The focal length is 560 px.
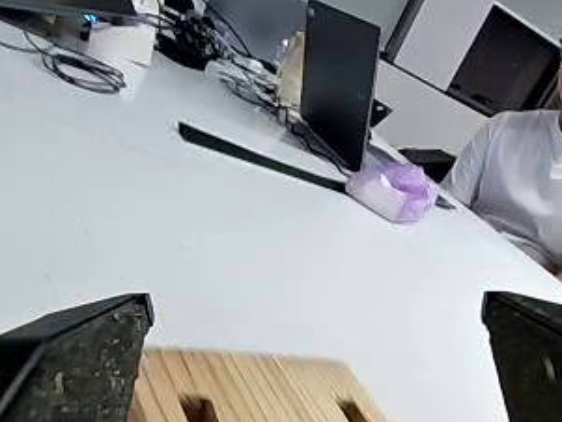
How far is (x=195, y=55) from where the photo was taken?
1196 mm

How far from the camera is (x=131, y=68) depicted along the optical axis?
2.995ft

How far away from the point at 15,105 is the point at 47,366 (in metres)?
0.52

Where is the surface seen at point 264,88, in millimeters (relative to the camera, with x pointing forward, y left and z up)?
(1368, 38, 283)

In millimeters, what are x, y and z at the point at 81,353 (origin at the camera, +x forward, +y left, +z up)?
(74, 26, -19)

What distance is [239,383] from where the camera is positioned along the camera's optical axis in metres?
0.26

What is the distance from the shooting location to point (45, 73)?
0.67 m

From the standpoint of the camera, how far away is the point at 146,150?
0.59 meters

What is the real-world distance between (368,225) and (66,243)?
449 mm

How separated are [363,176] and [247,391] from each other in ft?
1.93

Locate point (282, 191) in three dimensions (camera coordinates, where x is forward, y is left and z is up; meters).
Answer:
(0.681, -0.003, 0.022)

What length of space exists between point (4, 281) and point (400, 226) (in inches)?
23.45

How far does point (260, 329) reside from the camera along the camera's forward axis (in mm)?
358

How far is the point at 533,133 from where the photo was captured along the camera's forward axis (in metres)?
1.24

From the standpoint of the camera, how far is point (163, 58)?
1.13m

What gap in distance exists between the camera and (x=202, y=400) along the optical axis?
0.24 meters
